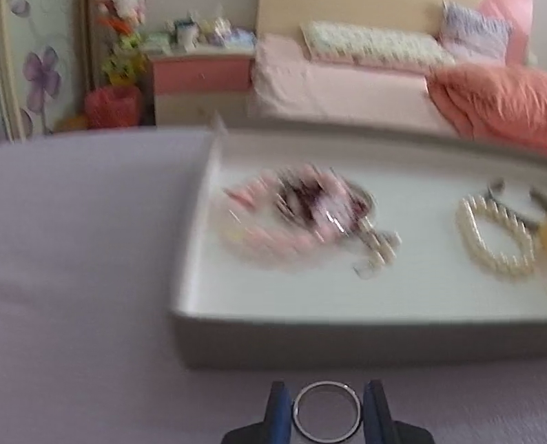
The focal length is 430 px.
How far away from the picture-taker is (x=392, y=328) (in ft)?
0.530

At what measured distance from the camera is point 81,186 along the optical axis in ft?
0.984

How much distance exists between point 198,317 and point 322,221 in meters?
0.114

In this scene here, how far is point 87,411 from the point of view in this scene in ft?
0.512

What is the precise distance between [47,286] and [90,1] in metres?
2.068

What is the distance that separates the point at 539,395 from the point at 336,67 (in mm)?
1625

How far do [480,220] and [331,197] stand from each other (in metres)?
0.119

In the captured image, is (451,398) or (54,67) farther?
(54,67)

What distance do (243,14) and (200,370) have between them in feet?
6.935

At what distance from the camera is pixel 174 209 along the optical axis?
10.91 inches

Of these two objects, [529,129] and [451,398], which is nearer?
[451,398]

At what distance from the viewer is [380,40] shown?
1.731 metres

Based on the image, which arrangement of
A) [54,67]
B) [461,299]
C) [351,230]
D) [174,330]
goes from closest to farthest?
[174,330] → [461,299] → [351,230] → [54,67]

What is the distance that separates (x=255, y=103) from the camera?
1.490 meters

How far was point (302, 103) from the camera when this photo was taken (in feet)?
4.226

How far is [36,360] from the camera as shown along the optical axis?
0.575ft

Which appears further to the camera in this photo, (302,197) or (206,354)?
(302,197)

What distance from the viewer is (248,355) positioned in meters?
0.172

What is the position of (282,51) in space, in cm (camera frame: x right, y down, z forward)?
(2.0, -74.8, 175.2)

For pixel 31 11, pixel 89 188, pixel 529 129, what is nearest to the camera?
pixel 89 188

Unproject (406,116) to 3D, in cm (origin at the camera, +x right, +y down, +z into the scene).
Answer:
(41.4, -34.8, 128.5)

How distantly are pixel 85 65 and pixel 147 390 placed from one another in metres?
2.191

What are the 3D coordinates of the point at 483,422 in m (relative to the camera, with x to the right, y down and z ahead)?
(0.093, 0.088, 0.156)
